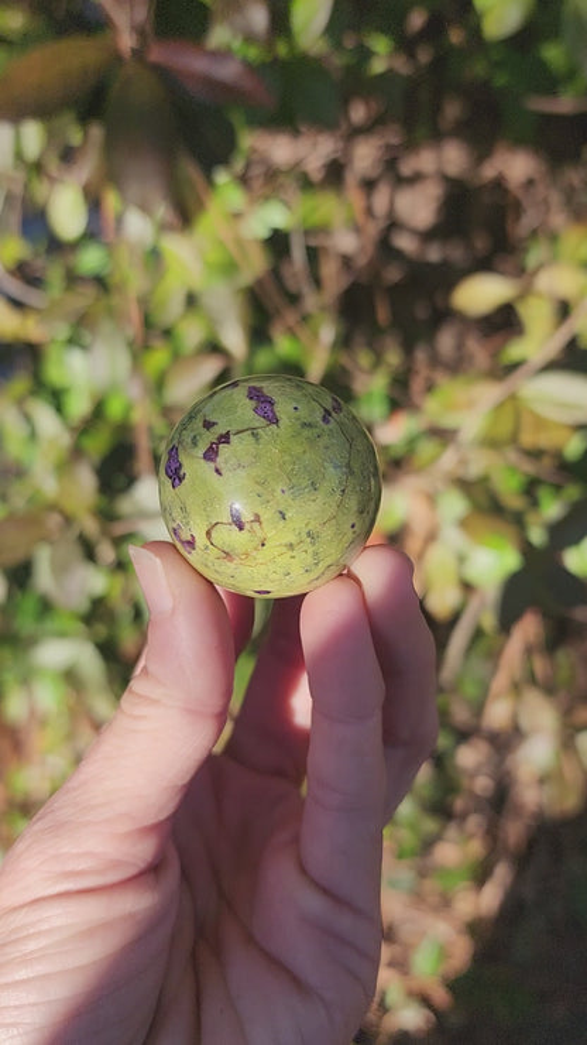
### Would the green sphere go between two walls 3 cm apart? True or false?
False

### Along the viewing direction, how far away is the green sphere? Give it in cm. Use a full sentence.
The image puts the green sphere at a depth of 22.8 cm.

